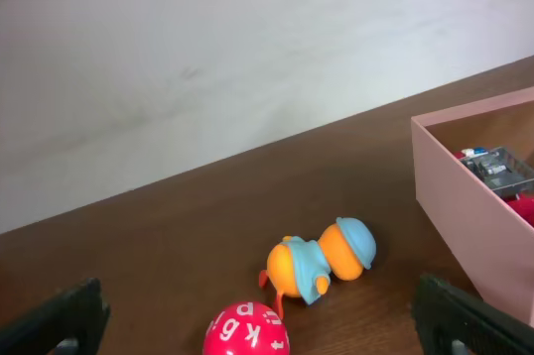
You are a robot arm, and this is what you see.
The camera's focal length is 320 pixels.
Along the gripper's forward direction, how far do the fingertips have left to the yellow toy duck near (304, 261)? 15.4 centimeters
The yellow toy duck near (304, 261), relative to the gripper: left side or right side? right
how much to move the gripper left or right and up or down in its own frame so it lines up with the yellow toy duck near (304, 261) right 3.7 centimeters; down 11.9 centimeters
